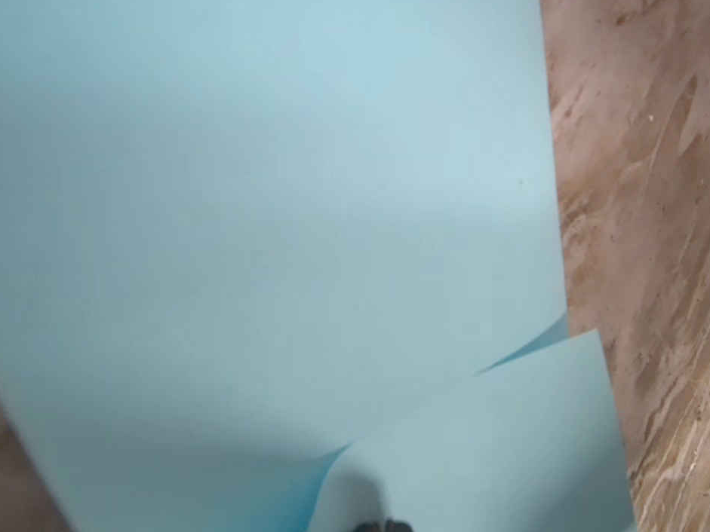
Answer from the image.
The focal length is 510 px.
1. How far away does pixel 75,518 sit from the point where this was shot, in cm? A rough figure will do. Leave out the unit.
7
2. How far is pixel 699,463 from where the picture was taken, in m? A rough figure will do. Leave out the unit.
0.19
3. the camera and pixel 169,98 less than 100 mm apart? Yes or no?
Yes.
